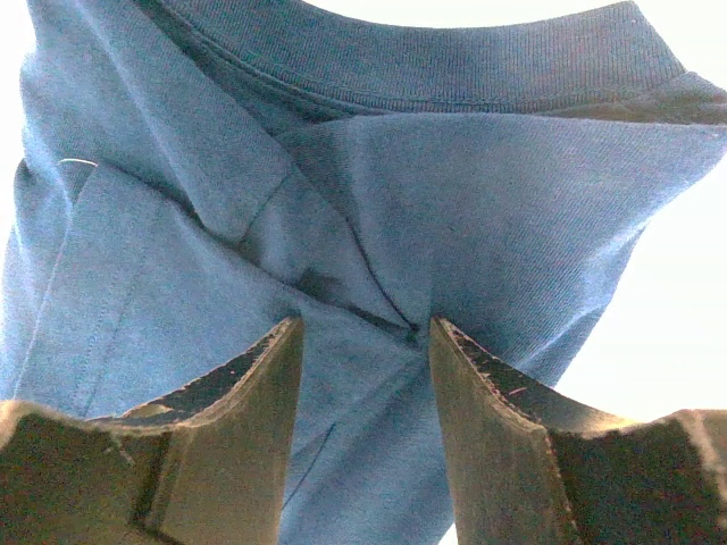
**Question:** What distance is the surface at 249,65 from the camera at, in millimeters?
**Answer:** 139

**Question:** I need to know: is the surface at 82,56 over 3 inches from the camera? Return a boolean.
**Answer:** true

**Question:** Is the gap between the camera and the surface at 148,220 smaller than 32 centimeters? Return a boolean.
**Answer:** true

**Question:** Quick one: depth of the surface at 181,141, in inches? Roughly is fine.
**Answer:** 5

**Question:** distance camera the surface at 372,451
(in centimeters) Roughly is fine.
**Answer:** 17

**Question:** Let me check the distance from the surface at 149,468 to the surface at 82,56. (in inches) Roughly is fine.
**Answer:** 5

